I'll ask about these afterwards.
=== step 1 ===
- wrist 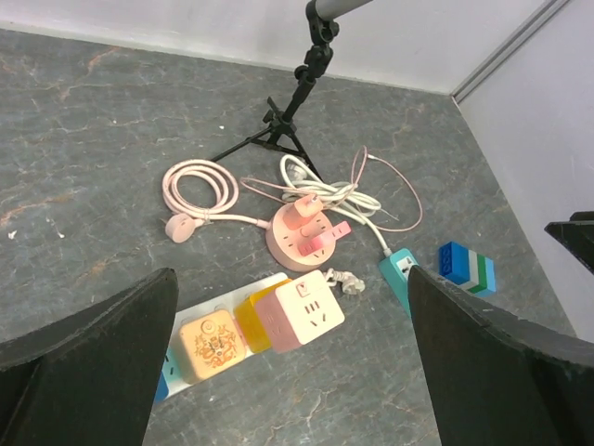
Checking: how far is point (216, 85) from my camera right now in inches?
26.6 inches
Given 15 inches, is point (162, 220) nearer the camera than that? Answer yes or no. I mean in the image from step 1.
no
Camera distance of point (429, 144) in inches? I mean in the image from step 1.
34.1 inches
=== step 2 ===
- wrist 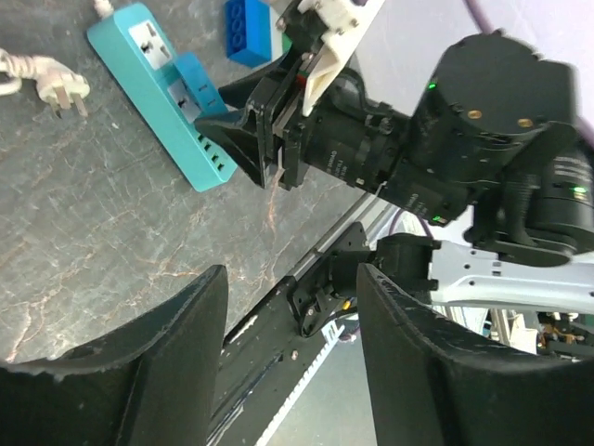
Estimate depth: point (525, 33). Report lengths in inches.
22.1 inches
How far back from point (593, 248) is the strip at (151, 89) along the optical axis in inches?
3.0 inches
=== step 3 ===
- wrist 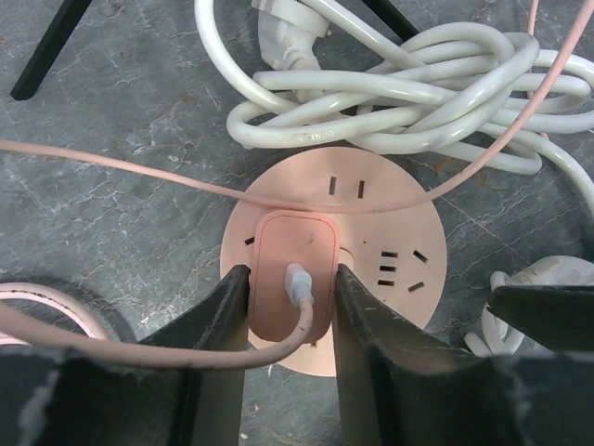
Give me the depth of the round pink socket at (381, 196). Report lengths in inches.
6.8 inches
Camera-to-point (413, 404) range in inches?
2.0 inches
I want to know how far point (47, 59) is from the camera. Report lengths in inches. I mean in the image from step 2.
10.8 inches
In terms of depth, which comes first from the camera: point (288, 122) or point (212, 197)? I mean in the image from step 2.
point (288, 122)
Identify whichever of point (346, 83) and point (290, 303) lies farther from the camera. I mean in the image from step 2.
point (290, 303)
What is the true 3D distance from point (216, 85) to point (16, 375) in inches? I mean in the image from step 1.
26.4 inches
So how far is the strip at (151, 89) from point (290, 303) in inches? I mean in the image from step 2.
11.2 inches
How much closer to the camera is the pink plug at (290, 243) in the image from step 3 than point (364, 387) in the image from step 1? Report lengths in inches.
16.2 inches
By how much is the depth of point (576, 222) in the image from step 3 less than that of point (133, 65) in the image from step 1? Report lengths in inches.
15.7 inches
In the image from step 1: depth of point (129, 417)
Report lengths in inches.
4.2 inches
